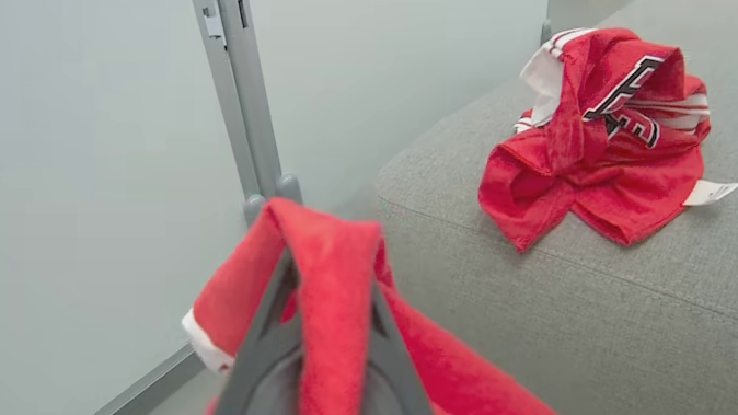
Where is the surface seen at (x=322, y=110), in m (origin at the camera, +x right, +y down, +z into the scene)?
(-0.071, -0.148, 0.821)

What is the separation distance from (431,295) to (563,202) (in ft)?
0.449

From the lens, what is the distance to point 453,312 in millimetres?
485

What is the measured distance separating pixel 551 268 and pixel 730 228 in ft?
0.401

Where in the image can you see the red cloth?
(329,378)

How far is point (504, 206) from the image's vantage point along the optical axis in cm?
45.3

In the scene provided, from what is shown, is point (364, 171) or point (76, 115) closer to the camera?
point (76, 115)

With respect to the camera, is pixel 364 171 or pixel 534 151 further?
pixel 364 171

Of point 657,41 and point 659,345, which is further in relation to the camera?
point 657,41

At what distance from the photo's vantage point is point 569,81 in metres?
0.415

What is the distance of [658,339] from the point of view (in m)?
0.387

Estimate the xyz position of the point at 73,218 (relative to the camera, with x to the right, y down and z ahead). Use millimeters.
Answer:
(-318, 11, 549)

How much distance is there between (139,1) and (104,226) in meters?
0.249

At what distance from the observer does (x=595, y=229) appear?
432 mm

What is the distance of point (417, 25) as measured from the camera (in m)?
0.957

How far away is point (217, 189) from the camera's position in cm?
69.9

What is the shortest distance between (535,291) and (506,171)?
9.8 centimetres

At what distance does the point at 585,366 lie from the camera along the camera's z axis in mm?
418
